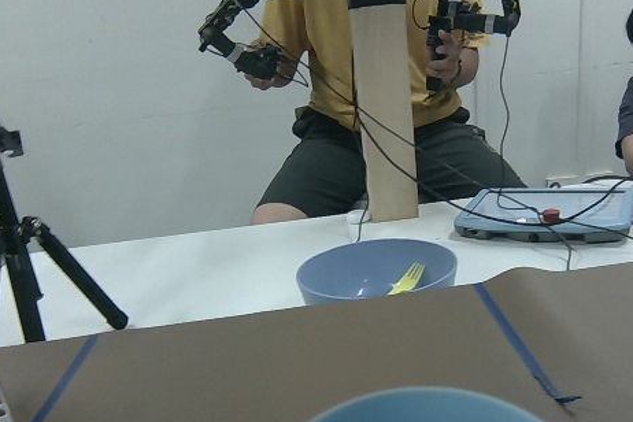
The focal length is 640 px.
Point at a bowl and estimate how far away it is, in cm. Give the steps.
Position in the image: (355, 271)
Opposite edges: (298, 279), (455, 256)
Size in pixels = sqrt((455 - 298)^2 + (279 - 256)^2) = 159 px
Actual size ≈ 19.5 cm
Distance from the camera = focal length * actual size / size in pixels = 640 * 19.5 / 159 = 78.5 cm
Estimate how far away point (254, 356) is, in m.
0.58
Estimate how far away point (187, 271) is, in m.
1.09
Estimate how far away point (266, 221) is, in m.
1.38
